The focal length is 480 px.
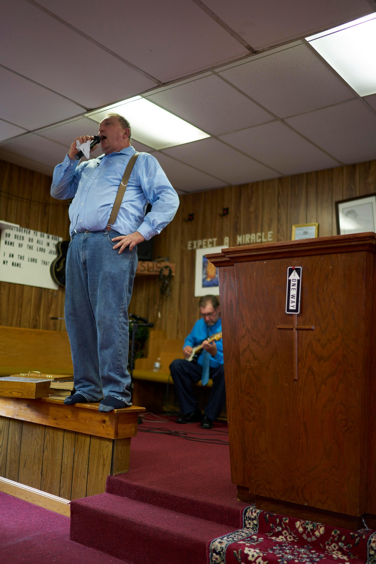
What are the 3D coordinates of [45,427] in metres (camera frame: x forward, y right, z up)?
(2.60, -0.77, -0.78)

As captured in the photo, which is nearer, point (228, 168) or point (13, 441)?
point (13, 441)

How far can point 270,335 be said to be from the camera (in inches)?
67.1

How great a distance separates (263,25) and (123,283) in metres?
1.78

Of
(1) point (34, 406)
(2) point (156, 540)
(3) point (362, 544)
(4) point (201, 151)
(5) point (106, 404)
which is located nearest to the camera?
(3) point (362, 544)

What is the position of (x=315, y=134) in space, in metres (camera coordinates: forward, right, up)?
(4.18, 1.11, 1.29)

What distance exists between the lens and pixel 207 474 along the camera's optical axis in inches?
86.6

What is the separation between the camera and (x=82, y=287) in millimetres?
2363

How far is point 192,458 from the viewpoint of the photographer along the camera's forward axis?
252cm

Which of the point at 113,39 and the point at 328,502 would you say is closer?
the point at 328,502

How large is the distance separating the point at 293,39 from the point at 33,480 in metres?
2.97

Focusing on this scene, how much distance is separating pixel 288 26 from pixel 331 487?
99.3 inches

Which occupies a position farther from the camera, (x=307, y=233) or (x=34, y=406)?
(x=307, y=233)

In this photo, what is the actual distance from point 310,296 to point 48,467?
1.72m

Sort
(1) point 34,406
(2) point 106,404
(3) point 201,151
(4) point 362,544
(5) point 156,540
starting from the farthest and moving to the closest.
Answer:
(3) point 201,151, (1) point 34,406, (2) point 106,404, (5) point 156,540, (4) point 362,544

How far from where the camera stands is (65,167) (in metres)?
2.51

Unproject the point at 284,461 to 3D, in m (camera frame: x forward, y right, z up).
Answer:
(1.63, 0.33, -0.61)

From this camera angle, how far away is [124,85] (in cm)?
357

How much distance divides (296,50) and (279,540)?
281 cm

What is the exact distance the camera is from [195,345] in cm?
444

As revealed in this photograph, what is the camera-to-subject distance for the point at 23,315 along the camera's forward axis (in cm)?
529

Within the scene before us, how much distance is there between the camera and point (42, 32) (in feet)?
9.86

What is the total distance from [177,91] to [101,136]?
1.43 metres
